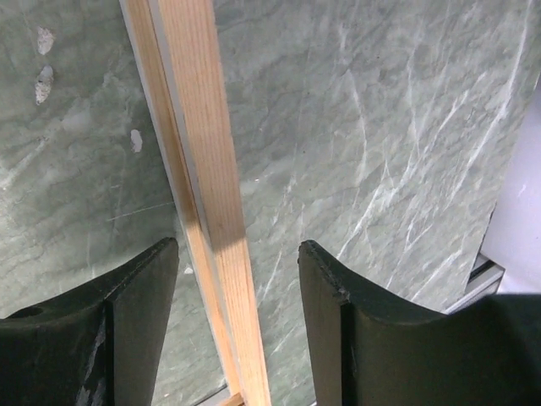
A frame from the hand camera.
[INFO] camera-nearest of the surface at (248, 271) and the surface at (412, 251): surface at (248, 271)
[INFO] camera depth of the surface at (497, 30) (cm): 20.4
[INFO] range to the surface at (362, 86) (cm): 16.9
